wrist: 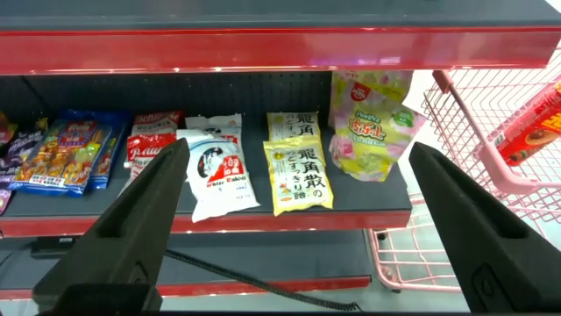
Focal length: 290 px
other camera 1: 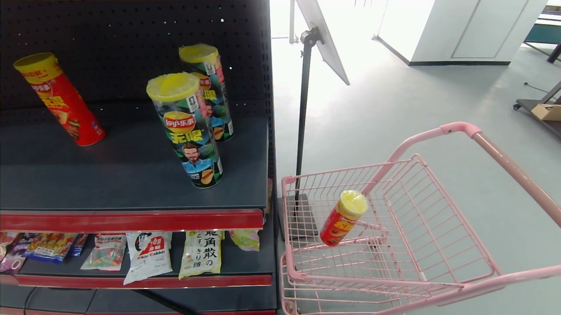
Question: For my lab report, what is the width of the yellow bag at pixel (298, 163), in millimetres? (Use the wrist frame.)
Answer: 123 millimetres or so.

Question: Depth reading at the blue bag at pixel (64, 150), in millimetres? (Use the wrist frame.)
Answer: It's roughly 643 millimetres from the lens.

